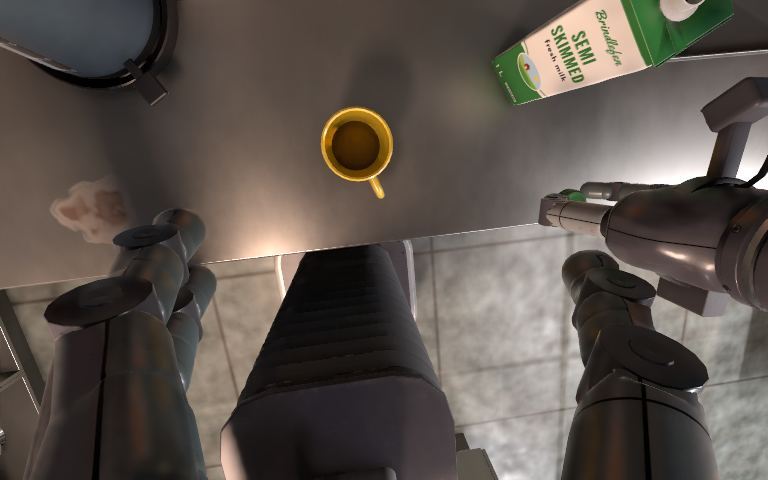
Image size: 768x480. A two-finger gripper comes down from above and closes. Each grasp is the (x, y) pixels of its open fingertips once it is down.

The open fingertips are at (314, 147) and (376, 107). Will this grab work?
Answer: Yes

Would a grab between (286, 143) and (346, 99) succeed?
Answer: No

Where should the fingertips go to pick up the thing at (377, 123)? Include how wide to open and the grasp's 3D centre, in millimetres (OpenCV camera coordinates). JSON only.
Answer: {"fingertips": [[330, 113], [381, 175]], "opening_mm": 90, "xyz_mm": [-31, -110, 392]}

